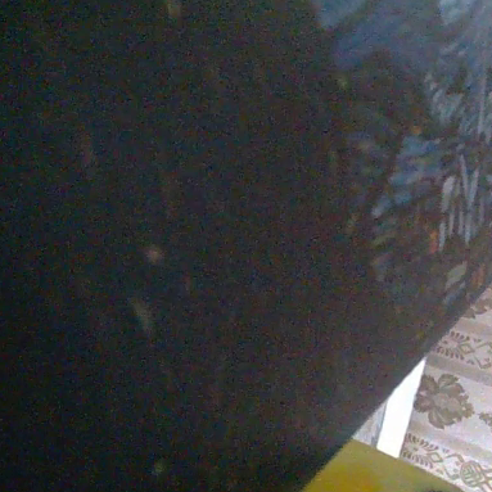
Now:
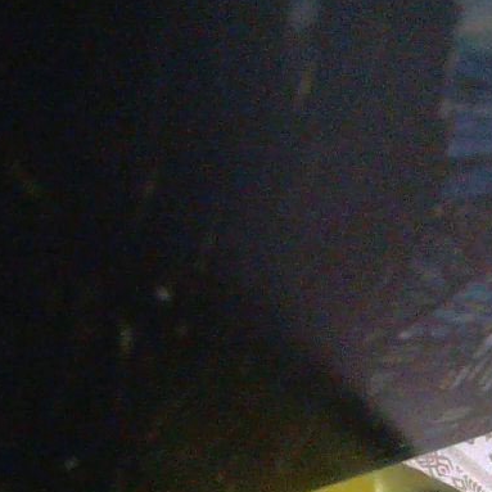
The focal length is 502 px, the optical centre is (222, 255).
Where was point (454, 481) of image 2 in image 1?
out of view
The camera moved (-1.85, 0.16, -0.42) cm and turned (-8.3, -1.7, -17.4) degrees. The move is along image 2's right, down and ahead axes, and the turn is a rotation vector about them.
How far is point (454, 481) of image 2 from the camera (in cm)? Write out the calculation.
Same point in image 1: out of view, so can't triangulate
Depth ≈ 59.8 cm
